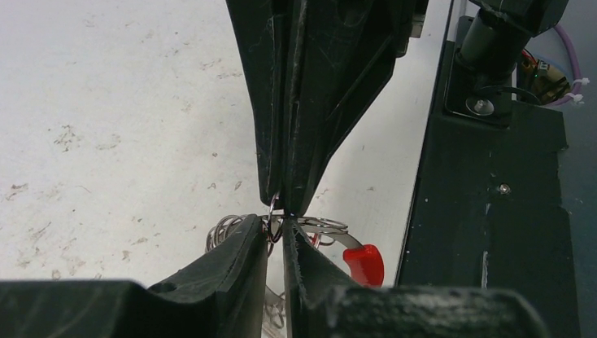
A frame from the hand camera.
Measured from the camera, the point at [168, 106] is 38.8 cm away.
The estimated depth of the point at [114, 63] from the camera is 42.6 cm.
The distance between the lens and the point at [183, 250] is 29.0 cm.
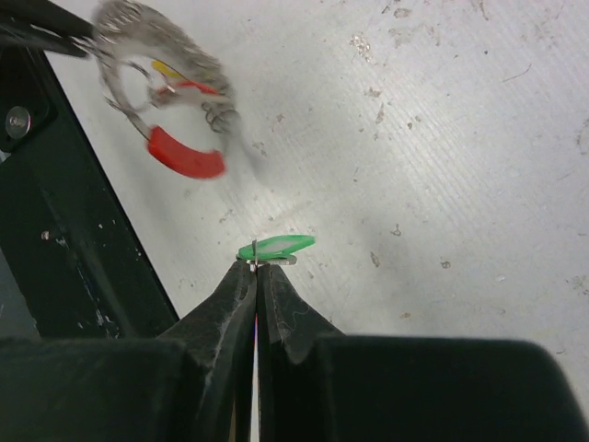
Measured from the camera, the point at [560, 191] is 25.2 cm away.
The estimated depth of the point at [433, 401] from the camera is 3.2 cm.
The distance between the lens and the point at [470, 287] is 26.4 cm.
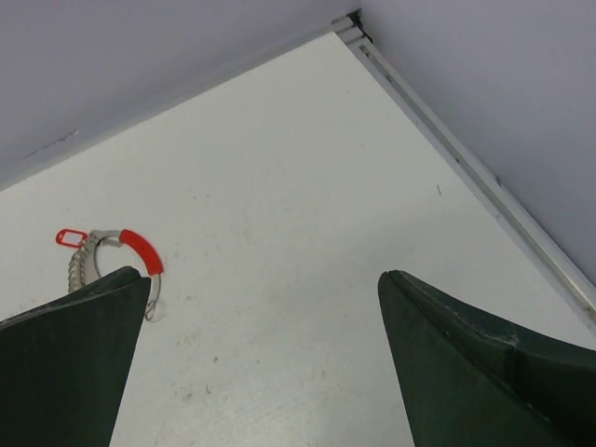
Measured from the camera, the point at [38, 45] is 45.6 cm away.
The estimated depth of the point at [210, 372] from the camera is 38.7 cm.
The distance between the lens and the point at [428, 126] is 49.7 cm.
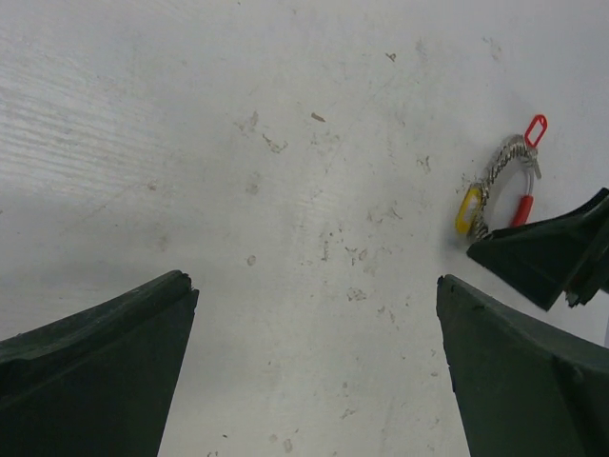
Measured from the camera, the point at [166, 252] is 23.8 cm away.
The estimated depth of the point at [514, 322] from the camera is 9.3 cm.
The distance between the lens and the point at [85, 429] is 8.6 cm.
